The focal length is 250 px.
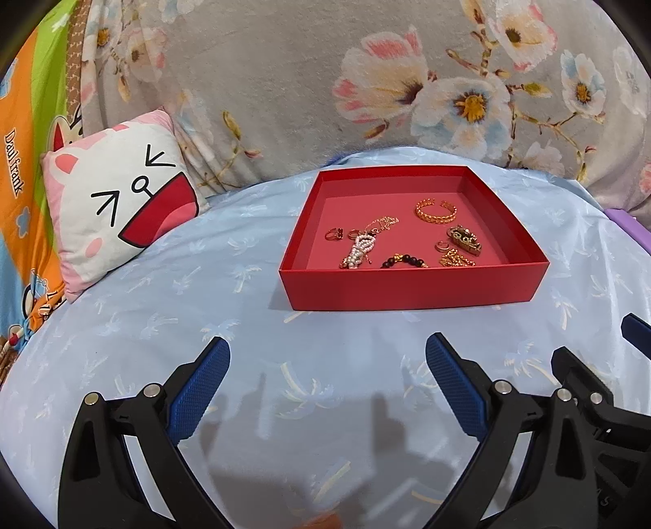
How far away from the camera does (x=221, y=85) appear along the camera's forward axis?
0.378 metres

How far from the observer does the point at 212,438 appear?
0.127 m

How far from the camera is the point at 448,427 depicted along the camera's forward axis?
11.8cm

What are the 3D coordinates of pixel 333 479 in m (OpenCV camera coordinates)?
(0.004, 0.122, 0.103)

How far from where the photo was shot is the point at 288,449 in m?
0.122

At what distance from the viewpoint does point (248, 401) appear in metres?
0.153

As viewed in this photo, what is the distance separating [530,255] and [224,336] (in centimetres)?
30.4

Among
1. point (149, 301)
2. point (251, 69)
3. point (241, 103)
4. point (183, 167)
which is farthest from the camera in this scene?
point (183, 167)

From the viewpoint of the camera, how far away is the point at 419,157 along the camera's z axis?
41.9cm

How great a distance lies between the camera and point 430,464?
10.0 centimetres

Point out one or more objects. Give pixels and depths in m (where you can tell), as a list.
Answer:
- grey floral blanket (285, 81): 0.370 m
- dark bead bracelet (403, 258)
- shallow red box (416, 285): 0.188 m
- gold chain-link cuff (434, 209)
- small ring (442, 247)
- dark ornate brooch (465, 239): 0.257 m

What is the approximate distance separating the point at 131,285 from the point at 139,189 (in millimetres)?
188

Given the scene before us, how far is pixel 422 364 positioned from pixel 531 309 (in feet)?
0.427

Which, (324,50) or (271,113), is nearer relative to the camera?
(324,50)

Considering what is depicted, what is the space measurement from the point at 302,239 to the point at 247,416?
0.185 m

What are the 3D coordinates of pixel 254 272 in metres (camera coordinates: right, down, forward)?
(-0.085, 0.010, 0.291)

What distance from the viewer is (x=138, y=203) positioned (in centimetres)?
35.7

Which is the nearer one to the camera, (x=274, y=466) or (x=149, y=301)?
(x=274, y=466)
